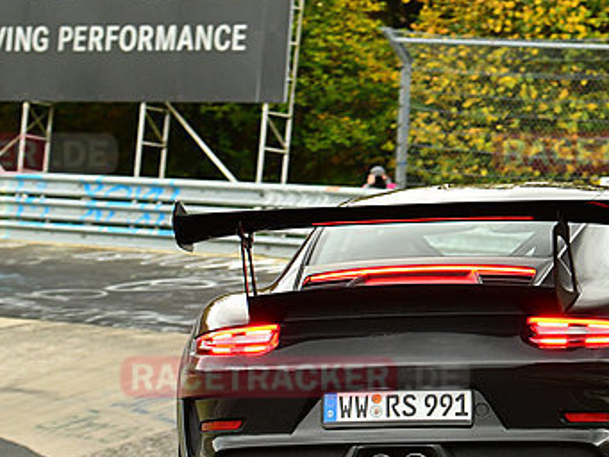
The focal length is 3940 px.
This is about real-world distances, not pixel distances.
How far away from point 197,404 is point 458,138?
123 ft

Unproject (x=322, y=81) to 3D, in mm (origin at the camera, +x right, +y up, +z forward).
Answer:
(339, 2798, 74856)

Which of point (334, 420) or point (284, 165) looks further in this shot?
point (284, 165)

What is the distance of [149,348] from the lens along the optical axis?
35539mm

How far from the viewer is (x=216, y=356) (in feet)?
47.3

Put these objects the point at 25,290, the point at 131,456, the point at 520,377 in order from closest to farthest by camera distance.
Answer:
the point at 520,377, the point at 131,456, the point at 25,290

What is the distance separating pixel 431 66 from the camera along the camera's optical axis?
52269 millimetres

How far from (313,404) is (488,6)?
55.7 m

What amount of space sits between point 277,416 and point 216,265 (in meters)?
35.5

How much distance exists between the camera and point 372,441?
542 inches

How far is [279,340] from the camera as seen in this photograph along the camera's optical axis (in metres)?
14.2

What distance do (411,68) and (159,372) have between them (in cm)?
1852

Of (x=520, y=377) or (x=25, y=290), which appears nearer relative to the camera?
(x=520, y=377)

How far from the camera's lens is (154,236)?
54.3 m

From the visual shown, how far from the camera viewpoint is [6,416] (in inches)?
1202

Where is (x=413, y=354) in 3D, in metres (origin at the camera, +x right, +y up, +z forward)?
(0.38, -0.44, 13.79)

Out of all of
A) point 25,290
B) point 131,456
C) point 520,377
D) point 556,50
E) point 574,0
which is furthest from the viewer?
point 574,0

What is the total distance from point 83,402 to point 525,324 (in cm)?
1727

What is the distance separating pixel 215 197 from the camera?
54.1m

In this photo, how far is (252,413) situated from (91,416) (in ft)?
51.4

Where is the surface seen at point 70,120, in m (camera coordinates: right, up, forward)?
(-4.38, 2.02, 73.85)

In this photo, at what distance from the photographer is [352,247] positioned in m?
15.3

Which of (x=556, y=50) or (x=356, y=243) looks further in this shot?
(x=556, y=50)
